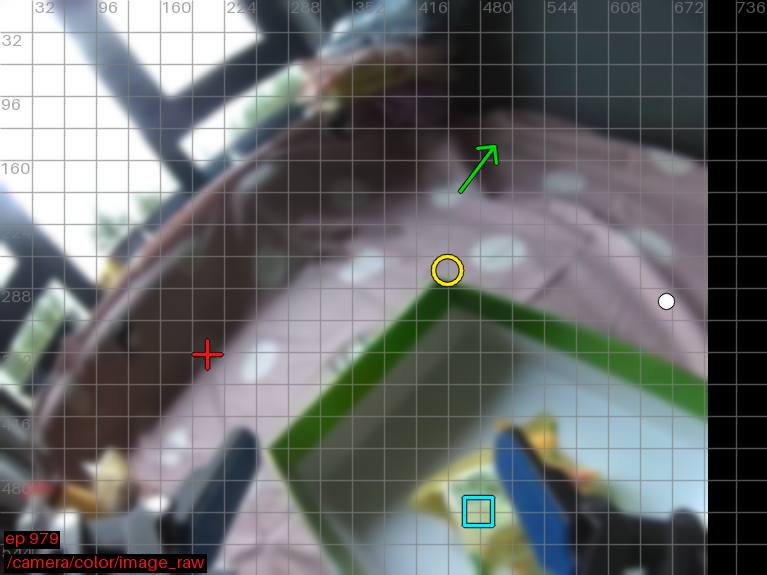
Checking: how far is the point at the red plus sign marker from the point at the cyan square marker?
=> roughly 557 millimeters
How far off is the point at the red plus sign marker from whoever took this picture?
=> roughly 595 millimeters
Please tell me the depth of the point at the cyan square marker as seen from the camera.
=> roughly 146 millimeters
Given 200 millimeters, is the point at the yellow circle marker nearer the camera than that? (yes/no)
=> no
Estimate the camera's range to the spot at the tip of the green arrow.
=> roughly 561 millimeters
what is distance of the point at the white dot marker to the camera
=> roughly 218 millimeters
